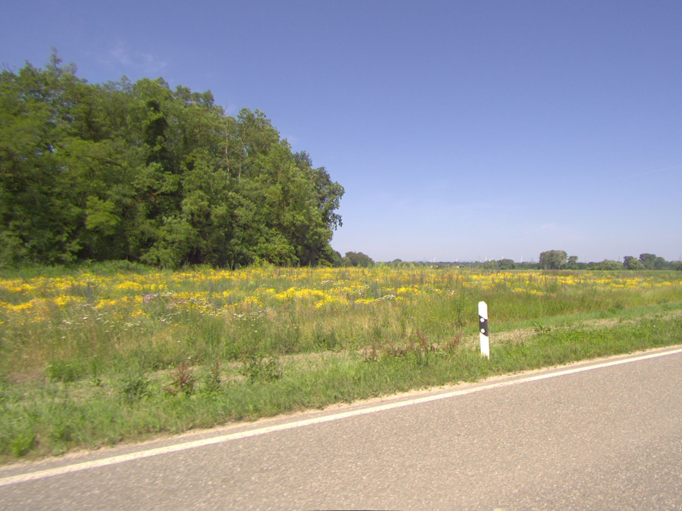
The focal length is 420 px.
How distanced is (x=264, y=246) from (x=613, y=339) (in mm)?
45353

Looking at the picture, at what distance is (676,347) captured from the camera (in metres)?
7.26

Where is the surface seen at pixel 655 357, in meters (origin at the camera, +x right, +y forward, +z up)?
(5.00, 6.47, -1.55)

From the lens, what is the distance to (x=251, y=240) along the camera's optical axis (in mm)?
51756

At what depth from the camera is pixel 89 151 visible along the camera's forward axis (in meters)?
38.2

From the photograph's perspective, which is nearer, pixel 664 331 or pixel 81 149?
pixel 664 331

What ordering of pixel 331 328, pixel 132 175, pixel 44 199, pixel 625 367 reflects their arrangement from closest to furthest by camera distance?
pixel 625 367, pixel 331 328, pixel 44 199, pixel 132 175

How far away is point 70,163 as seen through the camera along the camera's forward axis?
36.9m

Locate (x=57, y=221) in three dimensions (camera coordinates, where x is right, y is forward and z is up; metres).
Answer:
(-25.18, 38.42, 2.91)

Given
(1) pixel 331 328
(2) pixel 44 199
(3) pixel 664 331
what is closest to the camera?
(3) pixel 664 331

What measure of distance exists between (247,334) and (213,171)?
46815mm

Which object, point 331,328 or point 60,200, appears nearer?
point 331,328

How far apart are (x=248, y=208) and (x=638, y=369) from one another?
46510 mm

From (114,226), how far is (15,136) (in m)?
11.1

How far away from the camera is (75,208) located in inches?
1425

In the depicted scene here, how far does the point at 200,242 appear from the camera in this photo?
4381 centimetres

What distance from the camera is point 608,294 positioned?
66.5ft

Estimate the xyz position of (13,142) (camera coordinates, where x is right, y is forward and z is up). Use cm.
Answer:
(-2601, 3444, 863)

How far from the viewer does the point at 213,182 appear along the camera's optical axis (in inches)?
1718

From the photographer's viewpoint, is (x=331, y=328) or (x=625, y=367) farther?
(x=331, y=328)

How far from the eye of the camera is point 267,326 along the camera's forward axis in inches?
390

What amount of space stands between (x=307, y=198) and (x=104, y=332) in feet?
162

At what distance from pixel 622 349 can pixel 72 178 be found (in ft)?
153
